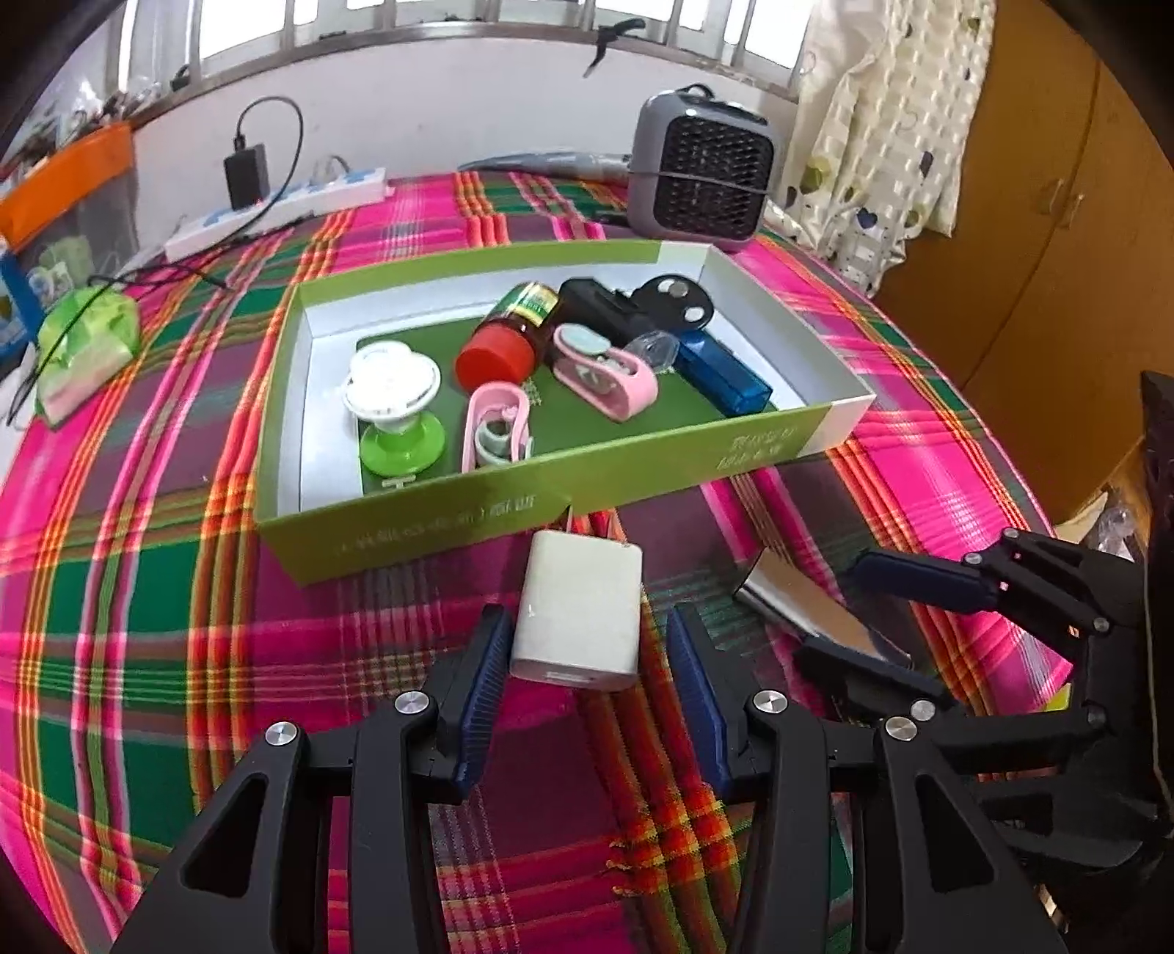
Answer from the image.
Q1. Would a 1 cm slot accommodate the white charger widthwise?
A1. no

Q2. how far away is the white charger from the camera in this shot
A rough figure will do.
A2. The white charger lies at roughly 11 cm from the camera.

